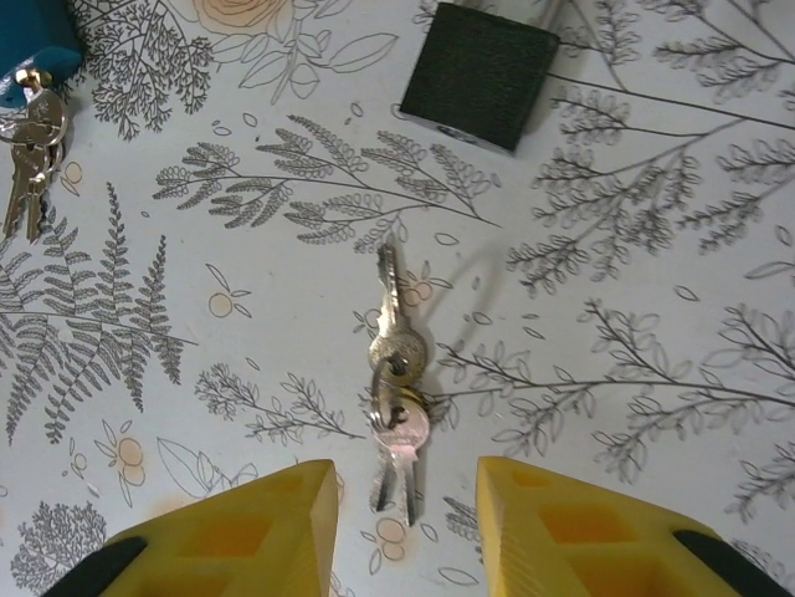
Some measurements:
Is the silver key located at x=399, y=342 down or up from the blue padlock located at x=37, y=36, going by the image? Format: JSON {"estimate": "down"}
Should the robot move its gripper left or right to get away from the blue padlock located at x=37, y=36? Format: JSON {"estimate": "right"}
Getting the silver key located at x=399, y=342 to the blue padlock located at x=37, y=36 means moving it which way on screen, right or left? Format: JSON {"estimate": "left"}
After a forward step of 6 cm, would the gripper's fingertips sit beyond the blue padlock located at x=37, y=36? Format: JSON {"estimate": false}
